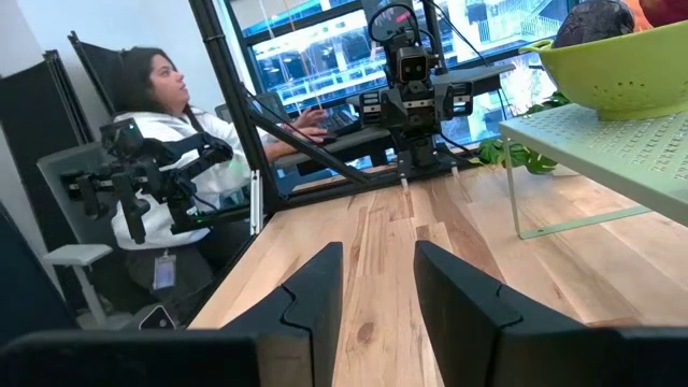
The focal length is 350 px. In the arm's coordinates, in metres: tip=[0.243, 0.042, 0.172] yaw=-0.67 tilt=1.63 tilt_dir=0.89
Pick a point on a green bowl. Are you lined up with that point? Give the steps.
Green bowl: pixel (619, 74)
Where the gripper would land if it went straight down: below the picture
Offset right in the picture ≈ 0.195 m
Offset up in the picture ≈ 0.172 m
Picture right, in the arm's axes = (cos(yaw), sin(yaw)) = (cos(-0.67), sin(-0.67)) = (0.784, -0.621)
Picture up, in the arm's axes = (-sin(yaw), cos(yaw)) = (0.621, 0.784)
Move = offset right · picture right + offset up · picture up = 0.195 · (0.784, -0.621) + 0.172 · (0.621, 0.784) = (0.260, 0.014) m
Target = tip + move = (0.243, 0.042) + (0.260, 0.014) = (0.503, 0.056) m
Distance to move = √(0.260² + 0.014²) = 0.260 m
Lined up (within 0.02 m)? 0.260 ≥ 0.02, so no
